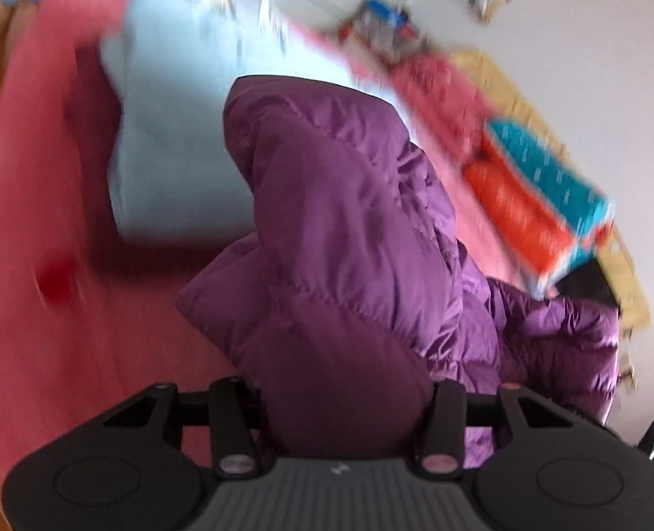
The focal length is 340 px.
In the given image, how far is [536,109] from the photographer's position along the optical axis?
149.8 centimetres

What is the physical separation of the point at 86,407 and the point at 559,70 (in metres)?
2.267

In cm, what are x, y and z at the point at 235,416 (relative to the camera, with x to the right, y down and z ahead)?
(-2.3, 3.7, 7.7)

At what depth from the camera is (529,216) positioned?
111.4 centimetres

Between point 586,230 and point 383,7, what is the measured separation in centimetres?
186.0

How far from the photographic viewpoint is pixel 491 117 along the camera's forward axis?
122.6cm

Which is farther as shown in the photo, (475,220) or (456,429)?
(475,220)

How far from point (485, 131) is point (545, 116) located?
67.6cm

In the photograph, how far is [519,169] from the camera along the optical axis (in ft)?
3.661

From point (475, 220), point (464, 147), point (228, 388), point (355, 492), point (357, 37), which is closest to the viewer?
point (355, 492)

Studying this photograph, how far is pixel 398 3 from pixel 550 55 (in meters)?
1.141

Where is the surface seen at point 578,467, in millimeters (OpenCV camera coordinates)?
(50, 40, 45)

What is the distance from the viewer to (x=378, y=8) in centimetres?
178.4

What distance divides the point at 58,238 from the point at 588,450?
28.7cm

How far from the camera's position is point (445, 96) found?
4.358ft

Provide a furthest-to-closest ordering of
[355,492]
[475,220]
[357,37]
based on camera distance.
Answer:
[357,37]
[475,220]
[355,492]

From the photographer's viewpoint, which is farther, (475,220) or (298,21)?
(298,21)

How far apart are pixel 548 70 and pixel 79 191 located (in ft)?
7.150

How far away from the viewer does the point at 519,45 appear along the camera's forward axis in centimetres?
150.5

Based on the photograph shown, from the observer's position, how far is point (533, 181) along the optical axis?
106.8cm

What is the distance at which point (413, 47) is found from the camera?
6.001ft

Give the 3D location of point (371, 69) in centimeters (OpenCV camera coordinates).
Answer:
(17.9, -83.3, 127.2)

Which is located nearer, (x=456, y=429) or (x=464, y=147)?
(x=456, y=429)
